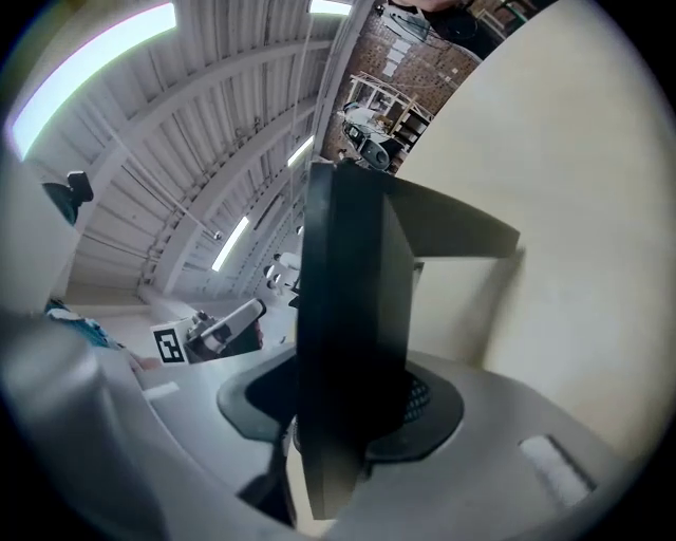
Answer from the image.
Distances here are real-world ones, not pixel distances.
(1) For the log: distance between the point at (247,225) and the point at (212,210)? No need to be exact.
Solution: 186 cm
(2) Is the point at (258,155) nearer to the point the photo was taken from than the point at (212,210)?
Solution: no
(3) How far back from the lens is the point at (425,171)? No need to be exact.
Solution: 25 cm
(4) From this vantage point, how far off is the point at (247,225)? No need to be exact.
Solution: 379 cm
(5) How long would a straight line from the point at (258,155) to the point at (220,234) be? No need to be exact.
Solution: 155 cm
